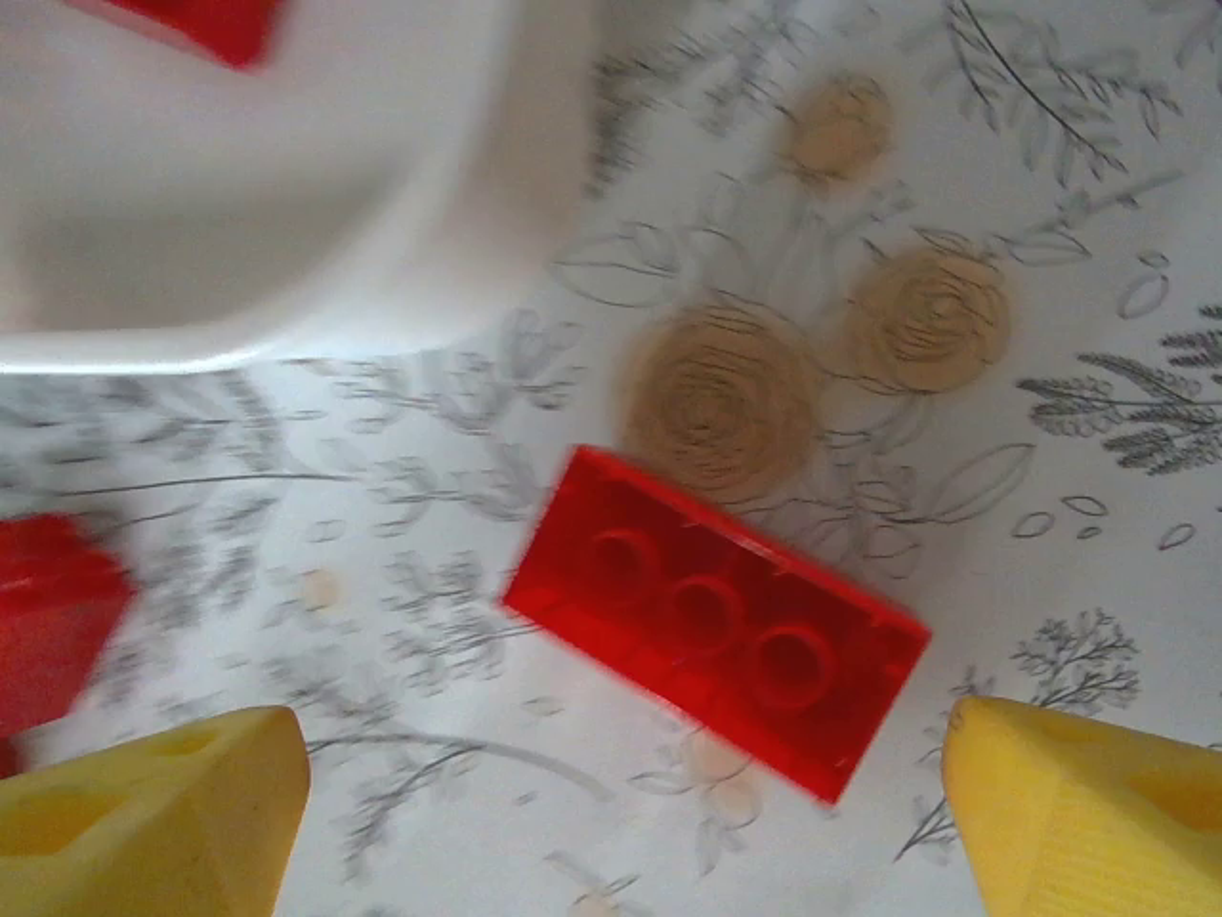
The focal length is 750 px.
Could you estimate how far the red brick is from the camera?
=> 12.1 cm.
Does the red brick measure wider than 4.8 cm across?
=> No.
What would a ruler say the red brick is, lengthwise?
=> 6.3 cm.
